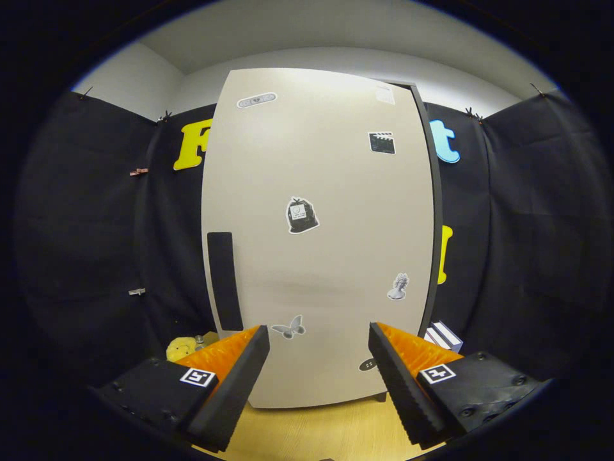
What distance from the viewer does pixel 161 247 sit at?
0.789m

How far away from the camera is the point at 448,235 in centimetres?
78.1

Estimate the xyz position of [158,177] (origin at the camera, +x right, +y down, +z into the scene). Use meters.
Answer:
(-0.729, -0.302, 0.805)

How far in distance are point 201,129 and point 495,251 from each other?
1.571m

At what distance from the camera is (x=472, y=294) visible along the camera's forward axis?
30.56 inches

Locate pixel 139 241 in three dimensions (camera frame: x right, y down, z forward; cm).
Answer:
(-79.6, 4.8, 75.9)

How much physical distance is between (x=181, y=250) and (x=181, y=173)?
15.41 inches

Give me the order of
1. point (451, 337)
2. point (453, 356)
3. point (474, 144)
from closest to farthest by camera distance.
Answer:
point (453, 356), point (451, 337), point (474, 144)

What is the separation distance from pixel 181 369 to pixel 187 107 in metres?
1.336

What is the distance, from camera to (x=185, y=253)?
781 mm

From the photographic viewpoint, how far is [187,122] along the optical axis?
31.83 inches

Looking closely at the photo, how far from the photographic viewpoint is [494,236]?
0.722m

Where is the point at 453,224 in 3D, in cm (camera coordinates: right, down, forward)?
(65.3, -3.9, 77.8)

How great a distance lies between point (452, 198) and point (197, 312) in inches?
50.80

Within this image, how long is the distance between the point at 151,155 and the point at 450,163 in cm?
148.4

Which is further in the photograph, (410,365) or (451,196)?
(451,196)

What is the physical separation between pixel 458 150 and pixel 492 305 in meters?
0.907

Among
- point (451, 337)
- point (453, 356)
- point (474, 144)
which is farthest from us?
point (474, 144)

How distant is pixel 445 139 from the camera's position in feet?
2.454

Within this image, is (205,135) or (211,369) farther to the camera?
(205,135)

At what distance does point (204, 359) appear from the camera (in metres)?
0.089

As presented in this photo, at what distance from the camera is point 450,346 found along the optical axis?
372mm

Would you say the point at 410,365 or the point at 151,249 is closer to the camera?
the point at 410,365
